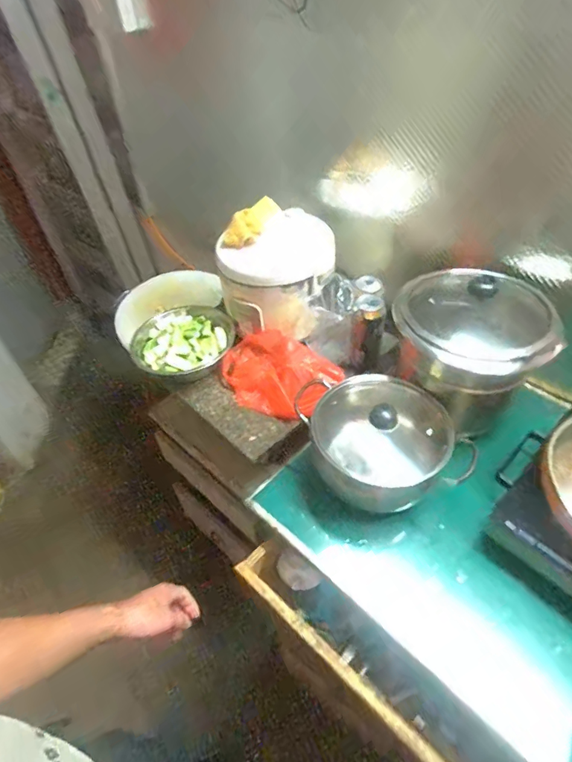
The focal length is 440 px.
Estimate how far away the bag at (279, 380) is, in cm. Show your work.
Opposite edges: (226, 352), (314, 409)
Actual size ≈ 21.5 cm
Apparent size = sqrt((314 - 226)^2 + (409 - 352)^2) = 105 px
Distance = focal length * actual size / apparent size = 440 * 21.5 / 105 = 90.1 cm
